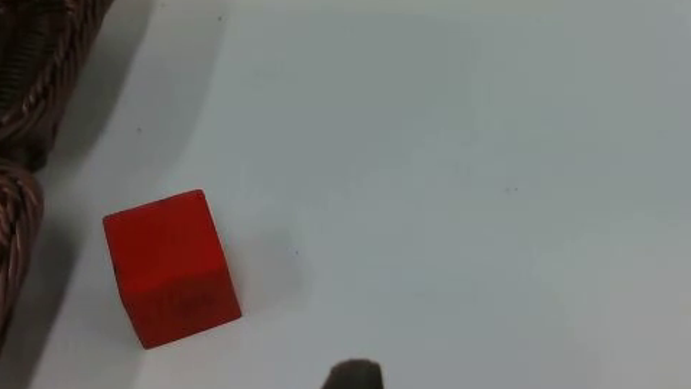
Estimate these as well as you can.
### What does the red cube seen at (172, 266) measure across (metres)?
That'd be about 0.047 m.

